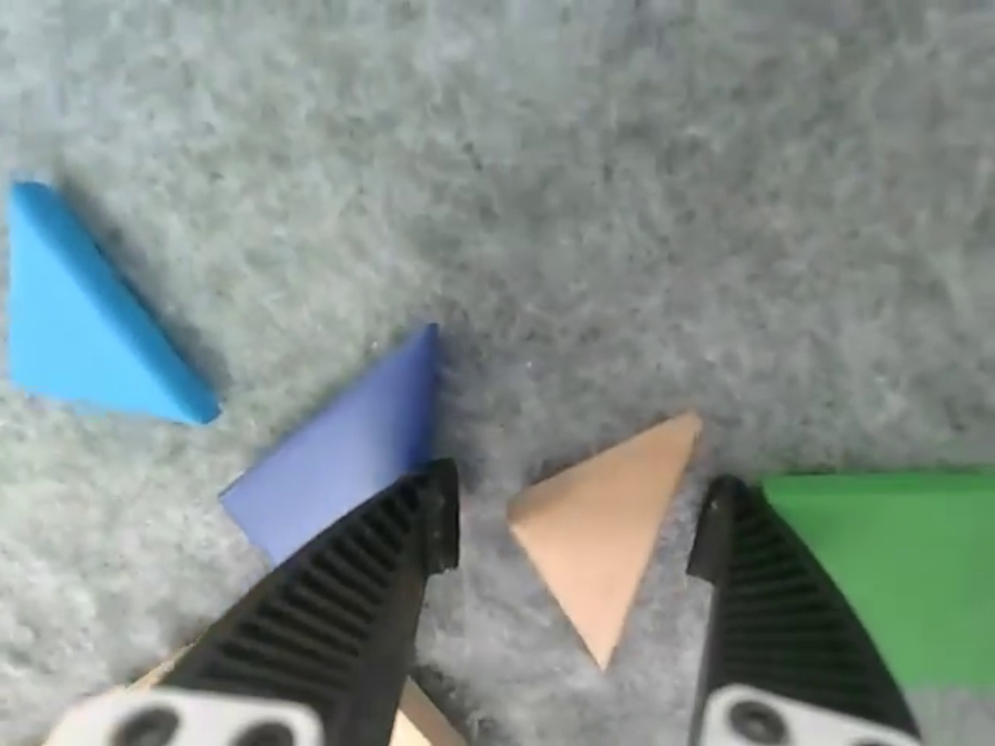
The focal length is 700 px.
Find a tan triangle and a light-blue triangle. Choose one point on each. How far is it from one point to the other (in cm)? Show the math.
Tan triangle: pixel (599, 521), depth: about 11.6 cm
Light-blue triangle: pixel (86, 327), depth: about 11.5 cm
Offset across the image: about 8.9 cm
Depth offset = 11.6 - 11.5 = 0.1 cm
Total distance = sqrt(offset across the image^2 + depth offset^2) = sqrt(8.9^2 + 0.1^2) = 8.9 cm
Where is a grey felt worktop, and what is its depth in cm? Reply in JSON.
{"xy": [622, 156], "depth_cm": 10.7}
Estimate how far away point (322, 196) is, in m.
0.114
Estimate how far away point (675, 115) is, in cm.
10.4
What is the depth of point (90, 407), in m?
0.129
